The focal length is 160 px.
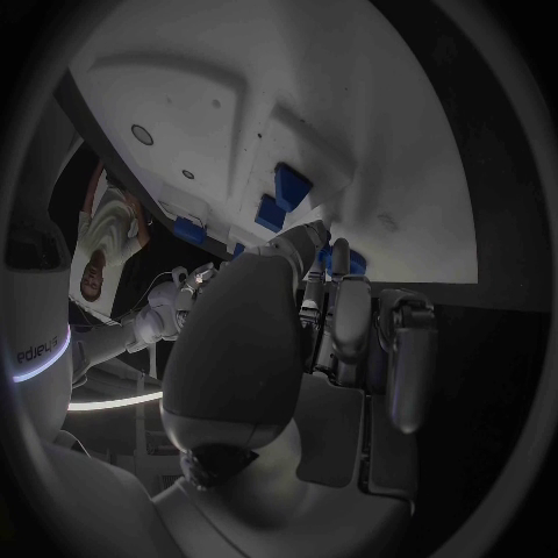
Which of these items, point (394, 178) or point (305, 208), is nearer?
point (394, 178)

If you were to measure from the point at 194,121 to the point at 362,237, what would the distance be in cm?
15.0

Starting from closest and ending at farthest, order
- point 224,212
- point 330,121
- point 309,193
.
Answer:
point 330,121 → point 309,193 → point 224,212

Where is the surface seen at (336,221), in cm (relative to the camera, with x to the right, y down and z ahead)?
(4.9, -4.2, 13.0)

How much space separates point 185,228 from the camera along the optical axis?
0.248 metres

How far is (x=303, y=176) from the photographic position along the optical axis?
85 millimetres

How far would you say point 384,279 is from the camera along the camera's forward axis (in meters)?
0.196

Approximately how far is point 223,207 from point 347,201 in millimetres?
146

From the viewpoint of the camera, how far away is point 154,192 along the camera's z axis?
19.3cm

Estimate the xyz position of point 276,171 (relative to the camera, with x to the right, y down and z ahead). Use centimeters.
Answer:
(-0.3, -5.4, 8.8)

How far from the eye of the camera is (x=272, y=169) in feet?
0.287

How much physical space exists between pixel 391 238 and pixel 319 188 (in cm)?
7.8

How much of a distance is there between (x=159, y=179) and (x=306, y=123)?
19.4 centimetres

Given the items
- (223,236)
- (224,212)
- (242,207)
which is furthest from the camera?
(223,236)

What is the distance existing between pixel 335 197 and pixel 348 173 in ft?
0.098

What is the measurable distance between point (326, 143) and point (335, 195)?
0.038 meters

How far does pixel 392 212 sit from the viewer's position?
0.089m

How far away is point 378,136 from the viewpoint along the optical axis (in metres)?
0.052

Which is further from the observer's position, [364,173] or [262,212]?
[262,212]

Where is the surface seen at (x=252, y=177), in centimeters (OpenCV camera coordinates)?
(-2.0, -5.8, 10.0)

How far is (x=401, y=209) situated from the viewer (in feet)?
0.272

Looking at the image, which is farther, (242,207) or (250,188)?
(242,207)

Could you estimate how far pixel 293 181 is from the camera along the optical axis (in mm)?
84
